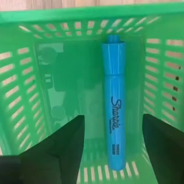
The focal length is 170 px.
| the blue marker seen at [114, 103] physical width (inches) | 0.6 |
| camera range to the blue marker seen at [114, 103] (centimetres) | 13.1 |
